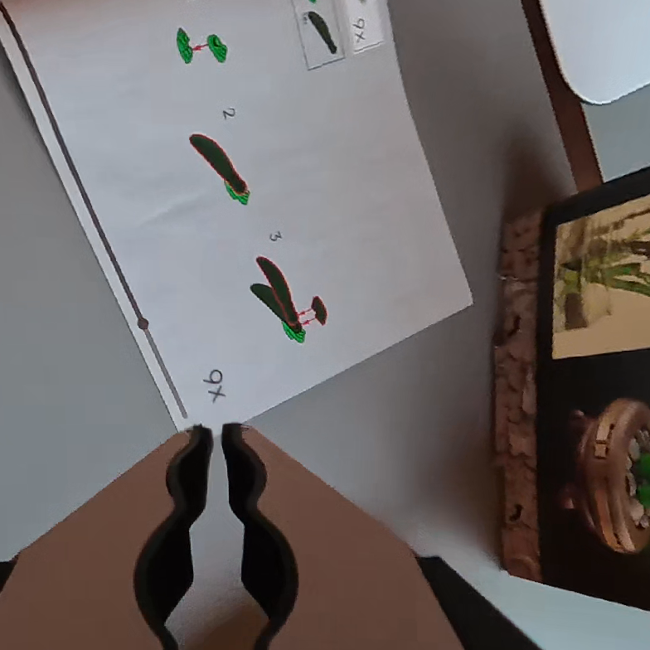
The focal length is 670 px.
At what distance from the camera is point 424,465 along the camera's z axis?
353 millimetres

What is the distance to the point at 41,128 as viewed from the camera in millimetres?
280

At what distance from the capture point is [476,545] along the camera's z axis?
1.192 ft

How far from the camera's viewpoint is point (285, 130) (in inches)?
13.26

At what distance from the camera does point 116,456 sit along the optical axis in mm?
275

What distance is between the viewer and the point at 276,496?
4.15 inches
